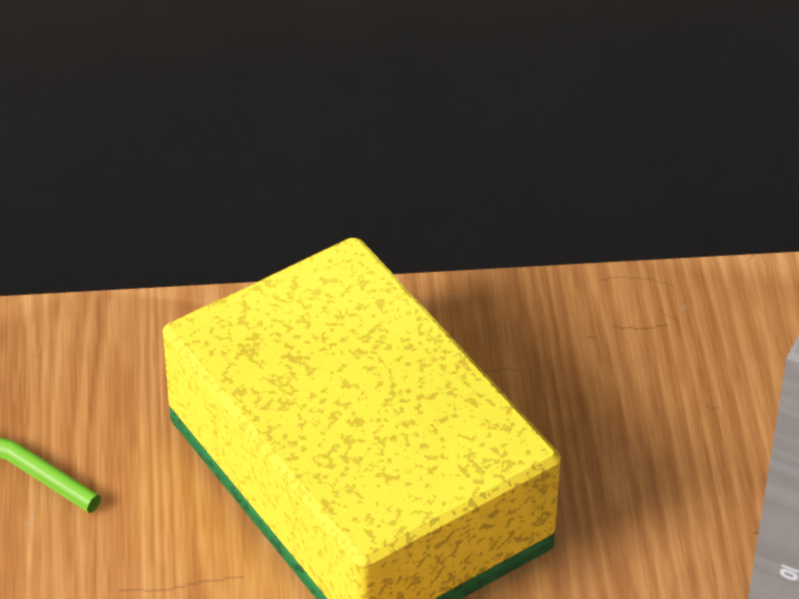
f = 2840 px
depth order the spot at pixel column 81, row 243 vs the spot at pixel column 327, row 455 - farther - The spot at pixel column 81, row 243.
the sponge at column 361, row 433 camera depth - 772 mm.
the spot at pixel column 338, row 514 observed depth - 752 mm.
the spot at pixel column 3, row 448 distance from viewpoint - 813 mm.
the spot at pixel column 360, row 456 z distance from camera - 766 mm.
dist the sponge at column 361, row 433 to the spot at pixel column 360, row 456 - 8 mm.
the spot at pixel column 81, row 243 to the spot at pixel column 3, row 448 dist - 171 mm.
